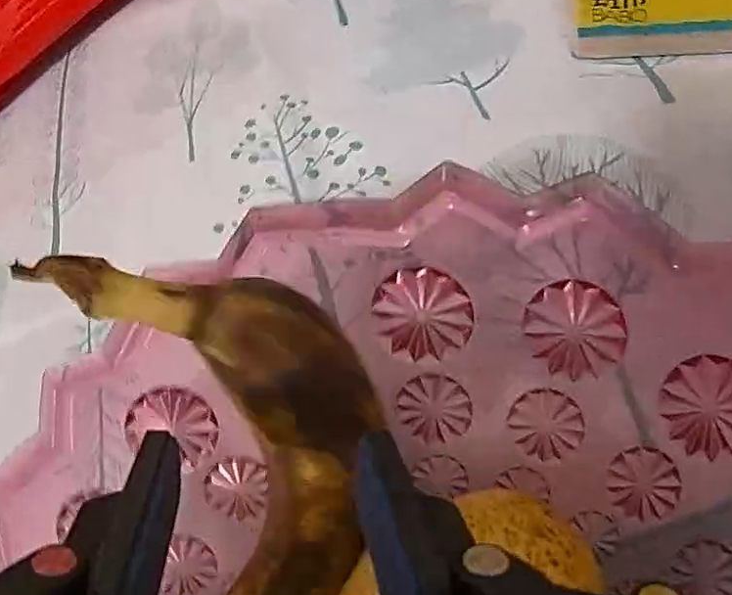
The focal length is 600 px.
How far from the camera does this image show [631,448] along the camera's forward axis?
150 millimetres

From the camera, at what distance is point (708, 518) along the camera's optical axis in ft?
0.443

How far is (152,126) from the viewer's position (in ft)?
0.961

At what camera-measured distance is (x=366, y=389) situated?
154 mm

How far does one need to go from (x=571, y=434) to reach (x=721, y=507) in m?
0.050

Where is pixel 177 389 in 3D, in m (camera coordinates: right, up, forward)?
(-0.056, -0.028, 0.171)

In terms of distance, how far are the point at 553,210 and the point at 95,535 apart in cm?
12.0

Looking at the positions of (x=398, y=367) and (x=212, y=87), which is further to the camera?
(x=212, y=87)

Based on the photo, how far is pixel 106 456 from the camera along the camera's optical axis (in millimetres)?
167

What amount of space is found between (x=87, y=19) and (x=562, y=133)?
13.30 inches

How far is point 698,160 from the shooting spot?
20.0cm

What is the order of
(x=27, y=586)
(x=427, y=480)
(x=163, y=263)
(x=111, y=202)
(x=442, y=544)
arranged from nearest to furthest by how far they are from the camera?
(x=27, y=586)
(x=442, y=544)
(x=427, y=480)
(x=163, y=263)
(x=111, y=202)

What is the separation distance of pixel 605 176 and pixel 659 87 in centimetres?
5.2

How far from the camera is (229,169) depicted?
265mm

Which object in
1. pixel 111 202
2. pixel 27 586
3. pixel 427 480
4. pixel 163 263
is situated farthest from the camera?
pixel 111 202

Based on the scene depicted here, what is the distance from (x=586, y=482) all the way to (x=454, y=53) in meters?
0.187

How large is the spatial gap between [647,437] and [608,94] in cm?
14.2

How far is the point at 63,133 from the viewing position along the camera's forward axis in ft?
1.046

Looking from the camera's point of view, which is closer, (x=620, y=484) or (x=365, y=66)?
(x=620, y=484)

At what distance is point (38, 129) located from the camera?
33.0cm

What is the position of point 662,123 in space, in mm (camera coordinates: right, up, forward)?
(120, 67, 210)

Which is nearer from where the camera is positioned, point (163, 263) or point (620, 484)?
point (620, 484)

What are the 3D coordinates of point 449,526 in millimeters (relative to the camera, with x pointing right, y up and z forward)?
(15, -37, 92)
